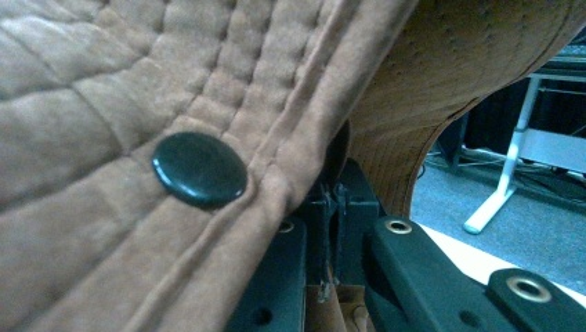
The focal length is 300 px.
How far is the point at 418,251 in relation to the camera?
6.5 centimetres

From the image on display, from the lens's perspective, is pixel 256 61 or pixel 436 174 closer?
pixel 256 61

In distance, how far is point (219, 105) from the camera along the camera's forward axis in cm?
7.0

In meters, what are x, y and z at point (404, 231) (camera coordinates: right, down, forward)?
(0.027, 0.016, 0.073)

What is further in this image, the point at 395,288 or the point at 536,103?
the point at 536,103

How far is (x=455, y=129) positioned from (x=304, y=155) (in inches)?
68.30

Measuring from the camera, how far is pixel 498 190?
1.55 metres

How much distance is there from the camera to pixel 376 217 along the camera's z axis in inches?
3.16

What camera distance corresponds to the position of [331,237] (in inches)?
3.34

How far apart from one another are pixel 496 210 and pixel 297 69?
1.73 meters

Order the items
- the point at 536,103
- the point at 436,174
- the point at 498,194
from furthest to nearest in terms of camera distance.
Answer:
the point at 436,174, the point at 498,194, the point at 536,103

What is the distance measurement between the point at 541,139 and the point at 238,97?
5.670ft

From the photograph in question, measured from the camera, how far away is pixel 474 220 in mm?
1402

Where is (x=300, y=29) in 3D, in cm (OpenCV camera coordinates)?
(0.2, -3.1, 6.8)

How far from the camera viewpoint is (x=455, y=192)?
1640 mm

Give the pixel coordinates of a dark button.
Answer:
(199,170)

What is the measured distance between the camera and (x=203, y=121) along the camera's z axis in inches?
2.74

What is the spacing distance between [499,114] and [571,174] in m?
0.53
